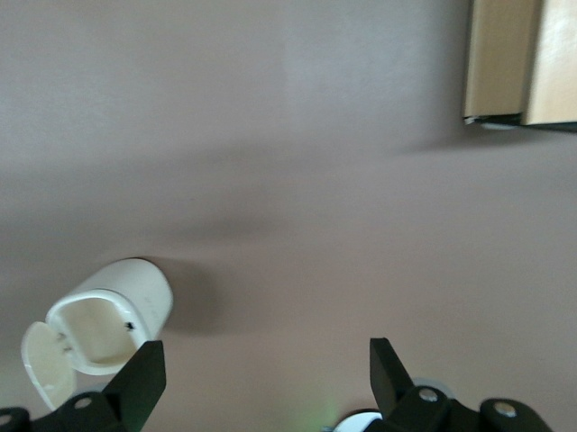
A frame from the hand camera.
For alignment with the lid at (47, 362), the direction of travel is left.
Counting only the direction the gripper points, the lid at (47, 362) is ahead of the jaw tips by 27 cm.
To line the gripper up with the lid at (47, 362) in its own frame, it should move 31 cm to the left and 17 cm down.
